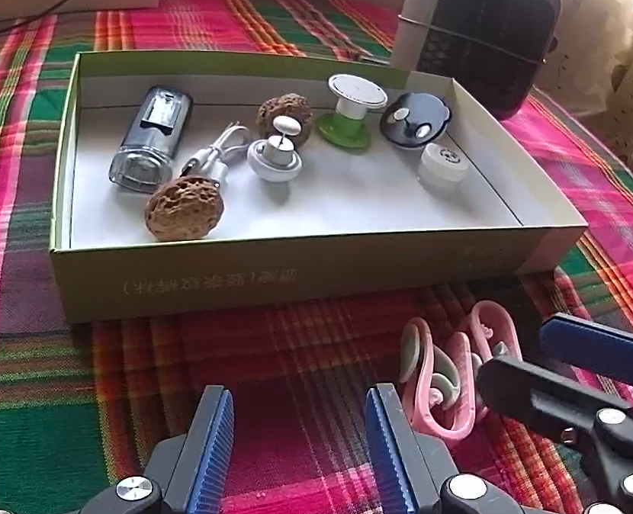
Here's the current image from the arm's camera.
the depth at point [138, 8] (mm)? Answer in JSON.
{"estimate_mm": 362}
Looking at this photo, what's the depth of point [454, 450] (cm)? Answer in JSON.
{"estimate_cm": 14.8}
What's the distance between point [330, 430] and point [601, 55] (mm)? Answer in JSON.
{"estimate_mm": 801}
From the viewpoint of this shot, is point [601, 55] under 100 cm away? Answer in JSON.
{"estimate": true}
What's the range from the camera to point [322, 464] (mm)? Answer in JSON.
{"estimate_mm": 134}
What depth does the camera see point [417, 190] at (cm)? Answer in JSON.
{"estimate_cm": 25.0}
